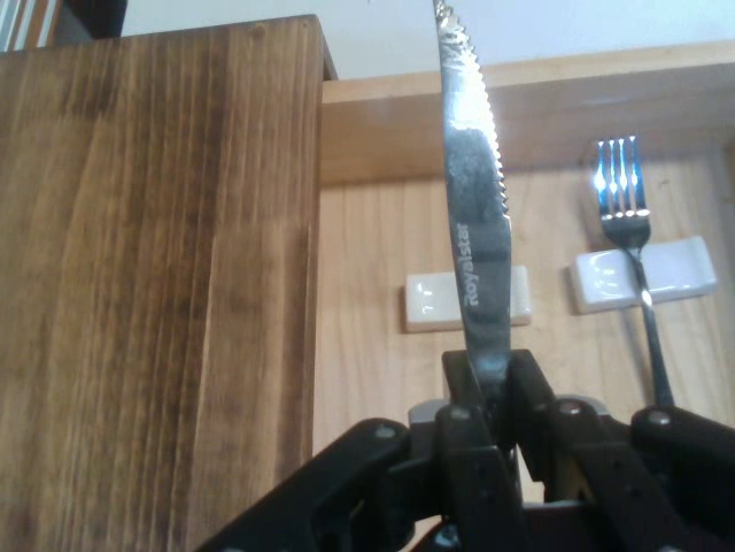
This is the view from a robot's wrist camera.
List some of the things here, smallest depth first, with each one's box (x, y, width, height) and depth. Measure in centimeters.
1. silver fork: [593, 136, 81, 270]; 41.2 cm
2. light wooden drawer: [314, 43, 421, 409]; 45.4 cm

